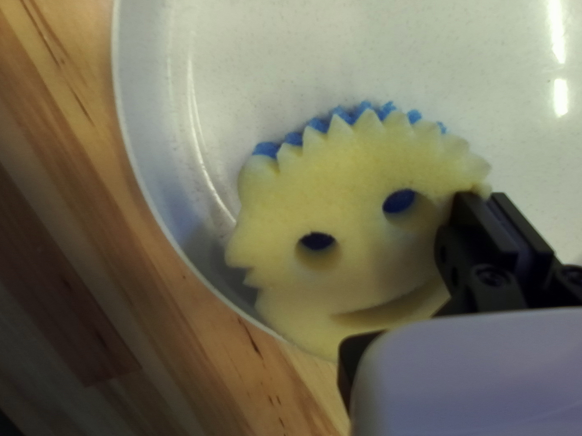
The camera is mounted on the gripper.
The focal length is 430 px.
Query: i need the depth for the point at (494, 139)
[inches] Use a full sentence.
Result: From the viewpoint of this photo, the point at (494, 139) is 7.3in away.
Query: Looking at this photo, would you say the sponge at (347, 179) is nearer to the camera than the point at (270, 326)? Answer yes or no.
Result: Yes
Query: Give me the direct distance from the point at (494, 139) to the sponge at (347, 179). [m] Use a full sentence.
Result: From the point at (494, 139) to the sponge at (347, 179) it is 0.080m.
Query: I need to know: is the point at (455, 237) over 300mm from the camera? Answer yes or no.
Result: No
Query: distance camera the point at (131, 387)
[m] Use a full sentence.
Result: Seen from the camera, the point at (131, 387) lies at a depth of 0.237m.
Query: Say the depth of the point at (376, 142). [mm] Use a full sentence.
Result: Measured from the camera, the point at (376, 142) is 144mm away.
